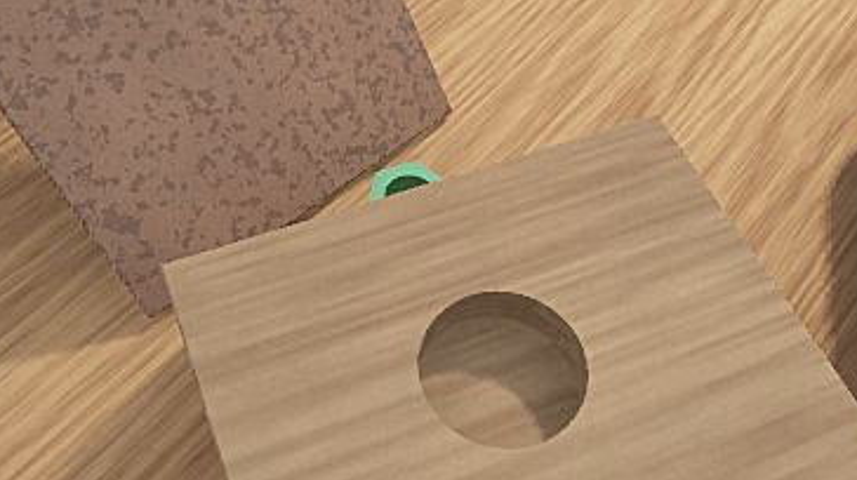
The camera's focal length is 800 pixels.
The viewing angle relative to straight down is 33°.
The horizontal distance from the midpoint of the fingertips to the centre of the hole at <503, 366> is 49 millimeters.
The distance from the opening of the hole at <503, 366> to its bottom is 11 millimeters.
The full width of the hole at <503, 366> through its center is 33 millimeters.
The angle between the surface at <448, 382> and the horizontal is 0°.
